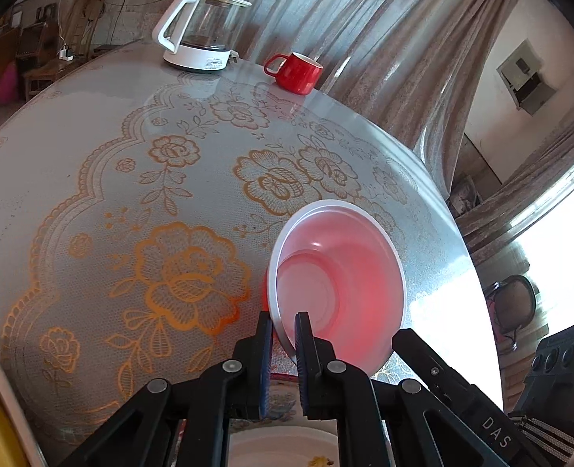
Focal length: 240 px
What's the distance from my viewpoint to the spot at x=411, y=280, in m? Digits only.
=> 0.301
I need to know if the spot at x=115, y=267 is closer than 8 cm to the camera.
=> no
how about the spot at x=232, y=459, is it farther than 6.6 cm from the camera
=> yes
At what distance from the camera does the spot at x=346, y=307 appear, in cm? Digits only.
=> 18.9
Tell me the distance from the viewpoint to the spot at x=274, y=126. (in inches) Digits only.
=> 13.9
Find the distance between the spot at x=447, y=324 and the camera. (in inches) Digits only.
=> 11.6
